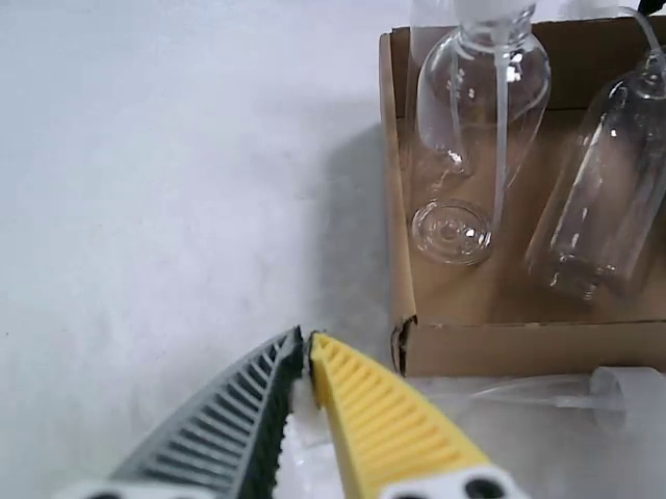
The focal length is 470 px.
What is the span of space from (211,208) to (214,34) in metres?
0.152

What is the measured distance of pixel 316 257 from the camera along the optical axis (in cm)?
26.0

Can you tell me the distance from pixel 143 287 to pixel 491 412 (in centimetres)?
18.2

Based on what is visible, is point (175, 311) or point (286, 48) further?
point (286, 48)

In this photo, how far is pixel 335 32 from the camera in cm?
34.5

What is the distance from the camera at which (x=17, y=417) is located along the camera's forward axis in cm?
22.3

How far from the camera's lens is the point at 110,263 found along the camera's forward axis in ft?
0.856

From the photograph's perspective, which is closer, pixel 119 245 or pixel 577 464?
pixel 577 464

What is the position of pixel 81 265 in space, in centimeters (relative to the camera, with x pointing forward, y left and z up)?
(26.1, 13.2, -1.2)

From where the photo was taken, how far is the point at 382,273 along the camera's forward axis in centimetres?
25.6

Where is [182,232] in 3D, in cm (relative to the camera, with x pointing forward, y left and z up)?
(26.9, 8.0, 0.7)

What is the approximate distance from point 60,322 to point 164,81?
6.95 inches

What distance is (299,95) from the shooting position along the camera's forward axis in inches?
12.52

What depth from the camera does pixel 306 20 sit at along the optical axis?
0.352m

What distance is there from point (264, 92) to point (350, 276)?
0.485 feet

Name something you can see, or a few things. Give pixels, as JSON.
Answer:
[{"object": "slimmer bottle", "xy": [609, 177]}, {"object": "rounded clear bottle", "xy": [481, 115]}]

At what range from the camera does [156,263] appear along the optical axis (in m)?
0.260
